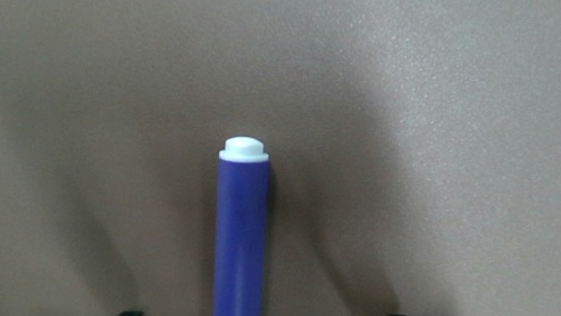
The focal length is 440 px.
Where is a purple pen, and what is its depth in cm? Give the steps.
Position in the image: (242, 160)
Edge pixels: (214, 282), (261, 284)
Size in pixels = √((261 − 214)² + (284 − 282)²) = 47 px
Physical size ≈ 1.5 cm
Depth = focal length × physical size / size in pixels = 440 × 1.5 / 47 = 14.0 cm
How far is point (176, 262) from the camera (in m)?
0.147
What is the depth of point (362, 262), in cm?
14.3
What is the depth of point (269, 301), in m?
0.147
